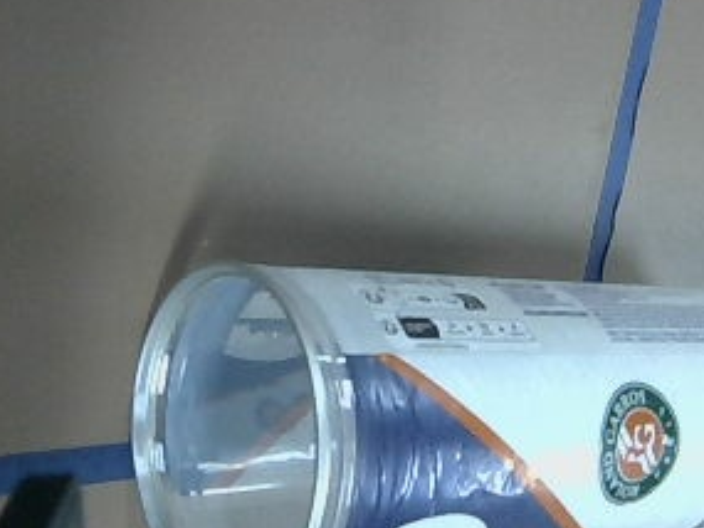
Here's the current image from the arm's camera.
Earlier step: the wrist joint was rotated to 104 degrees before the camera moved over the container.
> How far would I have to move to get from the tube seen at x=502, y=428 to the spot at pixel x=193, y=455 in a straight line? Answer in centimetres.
Around 7.4 cm
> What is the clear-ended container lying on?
It is lying on a flat brownish-grey surface marked with blue tape.
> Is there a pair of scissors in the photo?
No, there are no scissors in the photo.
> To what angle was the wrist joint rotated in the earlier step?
104 degrees
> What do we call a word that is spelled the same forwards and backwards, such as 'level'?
It is called a palindrome.
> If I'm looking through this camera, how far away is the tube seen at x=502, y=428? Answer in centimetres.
Around 25.1 cm
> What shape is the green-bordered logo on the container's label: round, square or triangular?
Round
